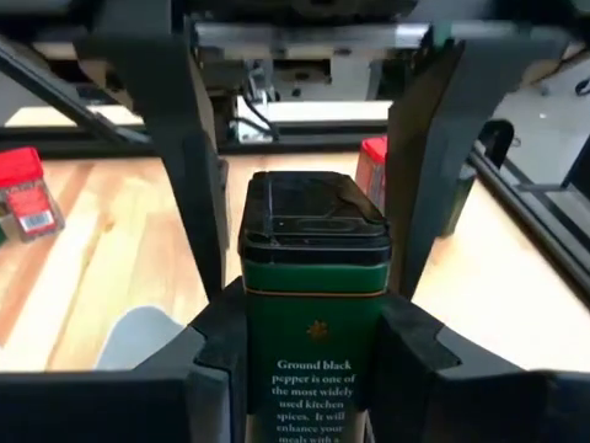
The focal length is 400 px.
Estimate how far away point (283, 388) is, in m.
0.084
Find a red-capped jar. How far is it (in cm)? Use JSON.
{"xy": [14, 165], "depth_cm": 40.9}
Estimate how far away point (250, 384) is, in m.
0.083
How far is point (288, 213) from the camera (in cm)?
8.7
